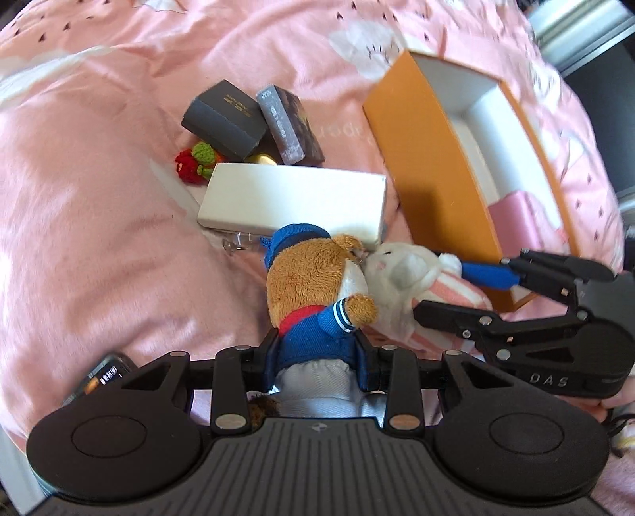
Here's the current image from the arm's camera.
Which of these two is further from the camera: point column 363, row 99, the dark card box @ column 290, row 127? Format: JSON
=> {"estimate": "point column 363, row 99"}
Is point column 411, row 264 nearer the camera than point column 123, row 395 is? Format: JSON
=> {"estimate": false}
